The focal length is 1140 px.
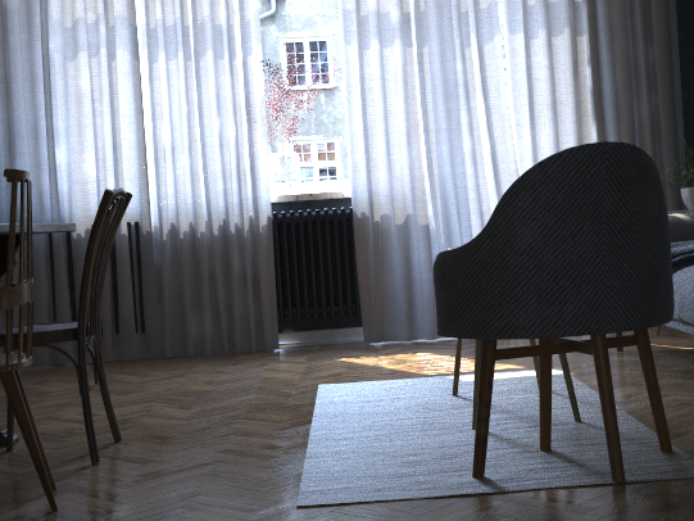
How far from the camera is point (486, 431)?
286 centimetres

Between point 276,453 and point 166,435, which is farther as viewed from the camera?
point 166,435

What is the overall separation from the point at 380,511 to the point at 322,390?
1.93m

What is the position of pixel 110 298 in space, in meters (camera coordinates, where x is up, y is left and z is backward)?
(-0.20, 1.26, -6.16)

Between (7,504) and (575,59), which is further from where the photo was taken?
(575,59)

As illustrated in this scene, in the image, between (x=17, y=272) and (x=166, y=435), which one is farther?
(x=17, y=272)

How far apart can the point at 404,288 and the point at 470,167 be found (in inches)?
29.0

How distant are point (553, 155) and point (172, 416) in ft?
6.81

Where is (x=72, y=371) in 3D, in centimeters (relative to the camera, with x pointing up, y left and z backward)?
(-56, 139, -586)

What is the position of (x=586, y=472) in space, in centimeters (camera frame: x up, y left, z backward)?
(-52, -59, -282)

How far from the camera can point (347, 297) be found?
6165mm

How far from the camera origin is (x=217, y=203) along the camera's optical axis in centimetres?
611

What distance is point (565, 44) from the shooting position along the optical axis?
6092 millimetres

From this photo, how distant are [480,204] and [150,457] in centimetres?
304

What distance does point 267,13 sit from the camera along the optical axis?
255 inches

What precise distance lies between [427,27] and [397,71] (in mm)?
287

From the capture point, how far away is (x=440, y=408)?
12.8 ft

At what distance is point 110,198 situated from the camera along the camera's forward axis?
3.41 m

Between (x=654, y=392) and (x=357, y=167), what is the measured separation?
10.9 ft

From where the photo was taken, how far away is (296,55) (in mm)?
6487

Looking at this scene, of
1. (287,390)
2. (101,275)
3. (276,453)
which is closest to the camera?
(276,453)

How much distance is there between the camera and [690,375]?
427 centimetres

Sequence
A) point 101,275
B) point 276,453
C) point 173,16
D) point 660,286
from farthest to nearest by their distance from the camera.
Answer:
point 173,16
point 101,275
point 276,453
point 660,286
